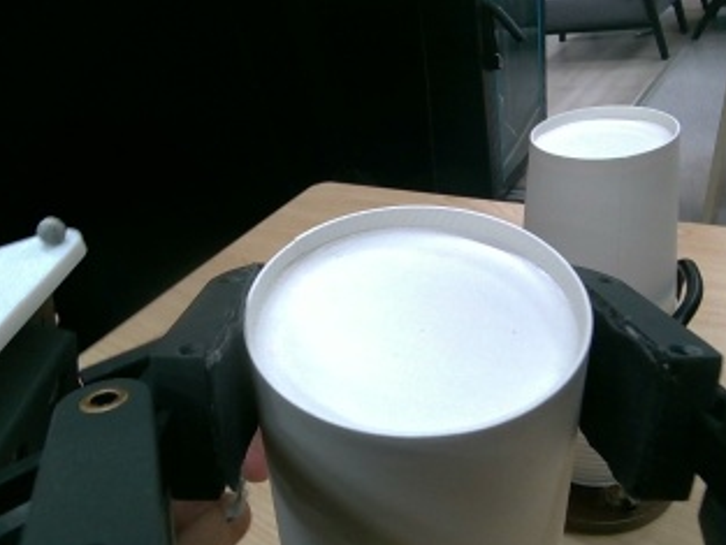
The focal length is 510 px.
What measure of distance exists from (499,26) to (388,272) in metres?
1.618

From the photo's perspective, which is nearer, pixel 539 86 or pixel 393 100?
pixel 393 100

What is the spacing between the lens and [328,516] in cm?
7.5

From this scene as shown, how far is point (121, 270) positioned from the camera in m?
1.136

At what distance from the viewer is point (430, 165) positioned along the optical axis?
60.58 inches

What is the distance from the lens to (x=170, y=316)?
0.521 metres

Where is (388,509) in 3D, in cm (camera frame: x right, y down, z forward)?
(0.4, 3.3, 7.0)

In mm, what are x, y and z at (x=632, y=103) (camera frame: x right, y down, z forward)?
(1259, -793, 2329)

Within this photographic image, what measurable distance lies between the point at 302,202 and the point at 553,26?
111.36 inches

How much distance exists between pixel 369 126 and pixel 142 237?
752 millimetres

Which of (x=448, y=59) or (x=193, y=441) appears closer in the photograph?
(x=193, y=441)

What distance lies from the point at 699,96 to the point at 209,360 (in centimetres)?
278.7

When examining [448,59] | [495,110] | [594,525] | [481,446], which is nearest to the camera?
[481,446]

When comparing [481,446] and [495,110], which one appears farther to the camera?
[495,110]

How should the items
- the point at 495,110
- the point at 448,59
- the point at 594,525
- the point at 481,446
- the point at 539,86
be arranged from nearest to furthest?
the point at 481,446 → the point at 594,525 → the point at 448,59 → the point at 495,110 → the point at 539,86

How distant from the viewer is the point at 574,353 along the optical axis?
2.96 inches

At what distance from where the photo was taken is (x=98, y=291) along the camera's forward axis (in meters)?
1.099

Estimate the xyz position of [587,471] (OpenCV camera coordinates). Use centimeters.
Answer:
(11.8, 10.4, 26.1)

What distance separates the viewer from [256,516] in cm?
31.1

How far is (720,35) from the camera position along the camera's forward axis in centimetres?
283.6

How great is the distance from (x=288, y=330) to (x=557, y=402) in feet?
0.136

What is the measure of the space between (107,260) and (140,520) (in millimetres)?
1186

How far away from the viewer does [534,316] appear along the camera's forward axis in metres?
0.081
